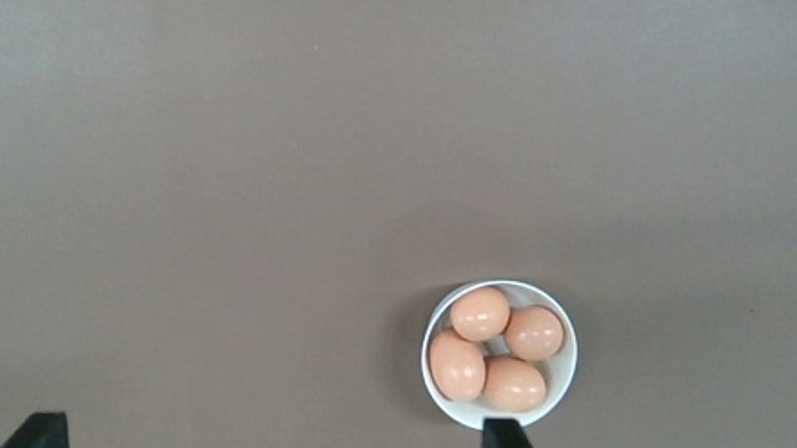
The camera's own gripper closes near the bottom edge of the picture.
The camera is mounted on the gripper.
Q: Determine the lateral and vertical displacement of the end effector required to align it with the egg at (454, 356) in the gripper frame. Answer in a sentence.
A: The in-plane displacement from the gripper axis to the egg at (454, 356) amounts to 109 millimeters to the right and 116 millimeters down.
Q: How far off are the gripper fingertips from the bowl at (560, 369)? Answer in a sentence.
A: Right now, the bowl is 421 millimeters from the gripper tips.
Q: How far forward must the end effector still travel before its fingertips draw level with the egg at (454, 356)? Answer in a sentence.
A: The forward distance from the fingertips along the tool axis to the egg at (454, 356) is 349 millimeters.
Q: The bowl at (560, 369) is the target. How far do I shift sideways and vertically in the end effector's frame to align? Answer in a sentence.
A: The alignment correction needed for the bowl at (560, 369) in the gripper's frame is 191 millimeters to the right and 128 millimeters down.
